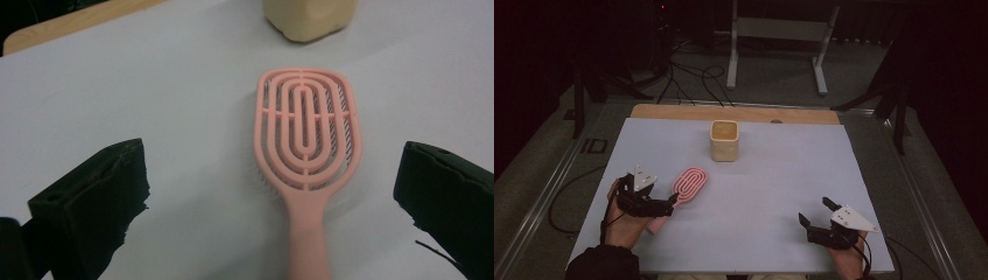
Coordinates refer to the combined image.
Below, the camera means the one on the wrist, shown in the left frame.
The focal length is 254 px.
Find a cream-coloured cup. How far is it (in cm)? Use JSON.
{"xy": [309, 18], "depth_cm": 24.2}
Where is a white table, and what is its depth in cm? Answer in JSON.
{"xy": [117, 105], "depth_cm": 25.2}
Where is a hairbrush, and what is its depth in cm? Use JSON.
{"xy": [305, 145], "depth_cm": 17.7}
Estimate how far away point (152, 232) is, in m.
0.183
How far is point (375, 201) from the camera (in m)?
0.181
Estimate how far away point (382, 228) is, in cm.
17.1
